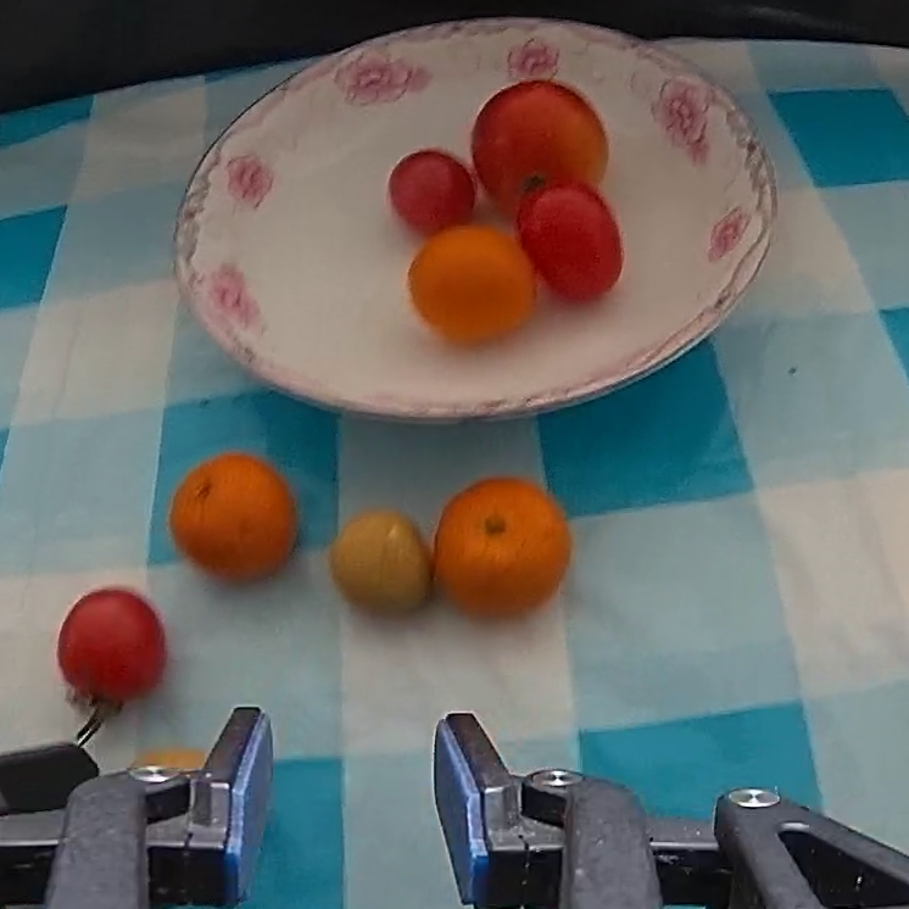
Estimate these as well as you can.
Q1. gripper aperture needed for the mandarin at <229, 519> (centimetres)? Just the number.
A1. 3.3

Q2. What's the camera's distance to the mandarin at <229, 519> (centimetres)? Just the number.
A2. 22.2

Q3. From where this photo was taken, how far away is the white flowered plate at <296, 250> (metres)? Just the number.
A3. 0.284

